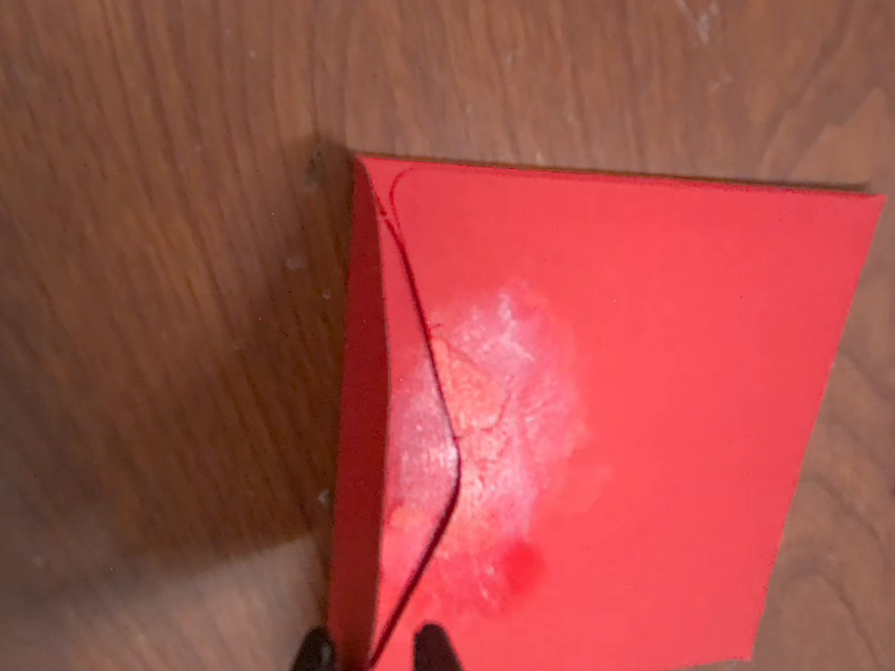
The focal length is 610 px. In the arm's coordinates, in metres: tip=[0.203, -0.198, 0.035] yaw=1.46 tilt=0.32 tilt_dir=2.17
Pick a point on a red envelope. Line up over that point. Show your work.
Red envelope: at (632, 420)
Where the gripper would land: (376, 636)
Error right in the picture ≈ 0.056 m
Error up in the picture ≈ 0.022 m
Picture right, in the arm's axes = (cos(yaw), sin(yaw)) = (cos(1.46), sin(1.46)) = (0.111, 0.994)
Picture up, in the arm's axes = (-sin(yaw), cos(yaw)) = (-0.994, 0.111)
Move = error right × picture right + error up × picture up = 0.056 × (0.111, 0.994) + 0.022 × (-0.994, 0.111) = (-0.016, 0.058) m
Target = tip + move = (0.203, -0.198) + (-0.016, 0.058) = (0.187, -0.140) m
Length of the move = √((-0.016)² + 0.058²) = 0.060 m
Lined up before moving (within 0.02 m)? 0.060 ≥ 0.02, so no
